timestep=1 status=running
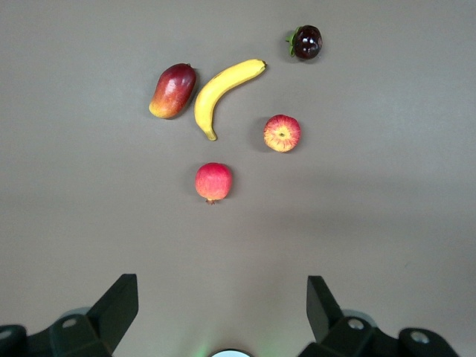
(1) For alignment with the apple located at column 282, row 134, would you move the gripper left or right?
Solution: Right.
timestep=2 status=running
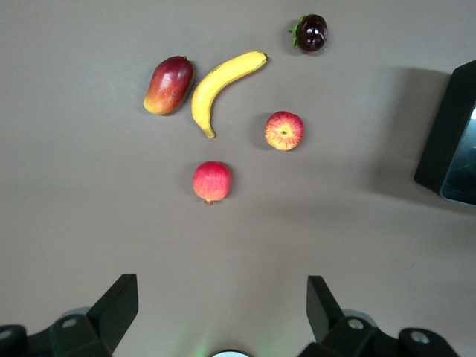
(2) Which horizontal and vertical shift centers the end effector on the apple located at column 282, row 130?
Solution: 8.8 cm to the right and 12.3 cm up.
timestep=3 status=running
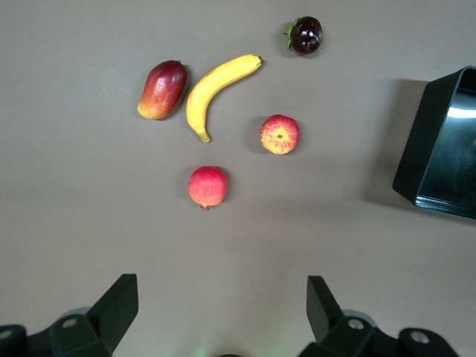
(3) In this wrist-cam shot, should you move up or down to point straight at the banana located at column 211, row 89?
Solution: Up.
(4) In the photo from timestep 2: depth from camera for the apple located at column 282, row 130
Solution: Around 52.8 cm.
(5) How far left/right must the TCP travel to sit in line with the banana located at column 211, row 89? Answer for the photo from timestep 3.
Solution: 4.4 cm to the left.
